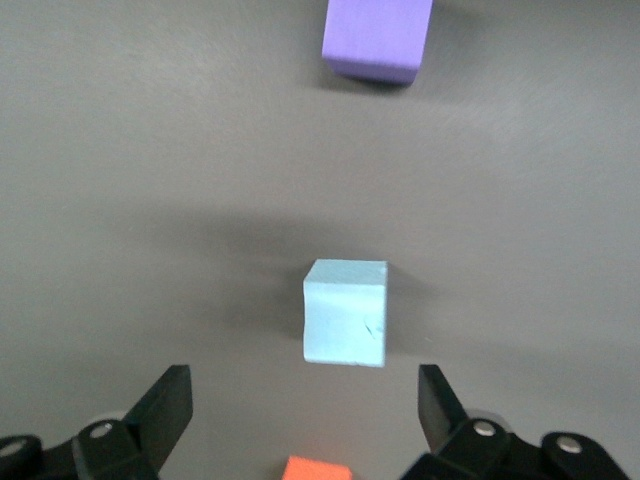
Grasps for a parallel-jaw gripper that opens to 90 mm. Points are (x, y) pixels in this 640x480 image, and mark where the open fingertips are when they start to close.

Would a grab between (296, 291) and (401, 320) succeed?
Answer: Yes

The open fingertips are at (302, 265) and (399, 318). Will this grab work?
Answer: Yes

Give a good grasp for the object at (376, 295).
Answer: [[298, 306], [400, 310]]

